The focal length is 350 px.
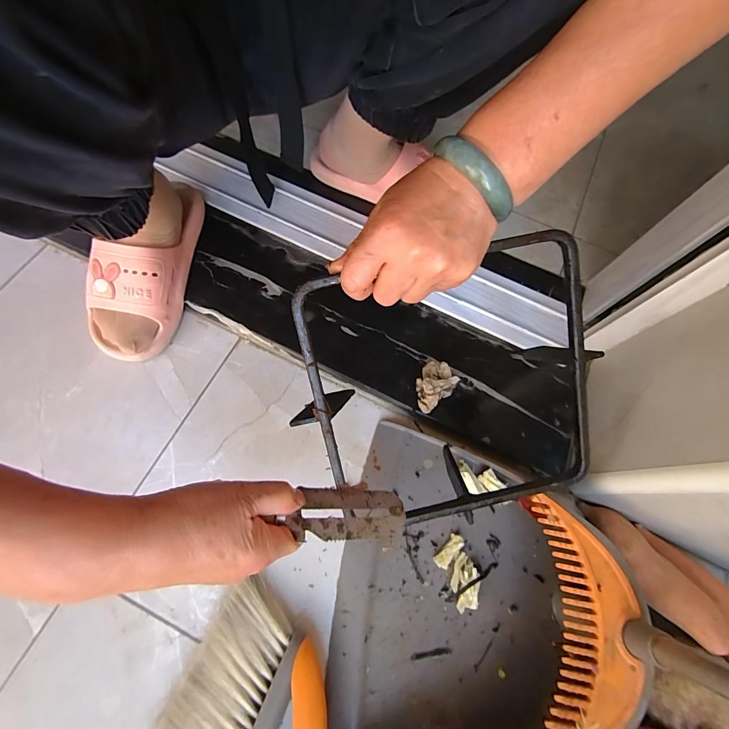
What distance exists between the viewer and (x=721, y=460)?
0.236m

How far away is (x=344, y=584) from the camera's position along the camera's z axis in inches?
13.78

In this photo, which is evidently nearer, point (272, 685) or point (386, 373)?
point (272, 685)

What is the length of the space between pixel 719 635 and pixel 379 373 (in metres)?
0.368

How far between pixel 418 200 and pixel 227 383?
1.000 feet

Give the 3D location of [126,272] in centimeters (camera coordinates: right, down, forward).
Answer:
(-26.3, -10.3, 38.2)

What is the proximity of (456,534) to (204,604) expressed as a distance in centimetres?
25.2

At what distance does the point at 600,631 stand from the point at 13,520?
1.282 feet

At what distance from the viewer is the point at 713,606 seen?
31.4cm

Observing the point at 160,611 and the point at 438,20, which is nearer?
the point at 438,20

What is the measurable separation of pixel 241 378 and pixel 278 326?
74 mm

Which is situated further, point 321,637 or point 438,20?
point 321,637

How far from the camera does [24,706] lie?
1.010 ft

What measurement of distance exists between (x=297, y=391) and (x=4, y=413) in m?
0.314

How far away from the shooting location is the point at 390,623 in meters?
0.338

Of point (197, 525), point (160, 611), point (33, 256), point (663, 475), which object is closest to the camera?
point (197, 525)

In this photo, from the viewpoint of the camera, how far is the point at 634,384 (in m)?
0.343

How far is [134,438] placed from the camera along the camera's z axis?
0.385m

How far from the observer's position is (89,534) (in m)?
0.177

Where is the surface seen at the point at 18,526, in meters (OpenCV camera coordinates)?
(-0.160, 0.074, 0.164)

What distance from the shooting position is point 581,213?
0.534 meters

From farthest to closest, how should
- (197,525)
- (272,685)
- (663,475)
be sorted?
1. (272,685)
2. (663,475)
3. (197,525)

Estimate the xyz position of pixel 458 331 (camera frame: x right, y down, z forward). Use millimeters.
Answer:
(117, -43, 442)
